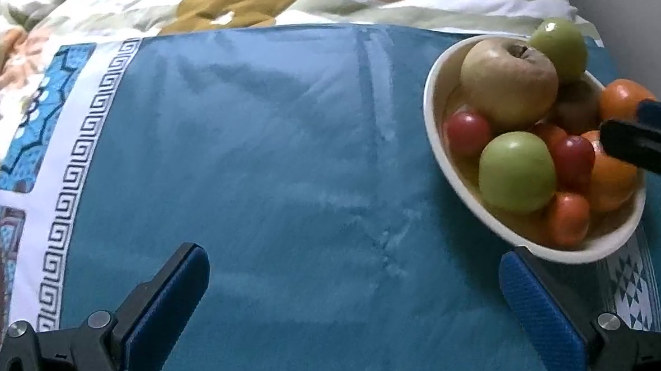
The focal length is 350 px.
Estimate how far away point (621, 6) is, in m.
0.684
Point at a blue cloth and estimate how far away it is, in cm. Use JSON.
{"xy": [353, 370], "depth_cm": 16.0}
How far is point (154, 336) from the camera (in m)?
0.063
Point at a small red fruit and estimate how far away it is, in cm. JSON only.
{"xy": [468, 133], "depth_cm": 21.4}
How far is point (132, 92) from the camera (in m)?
0.249
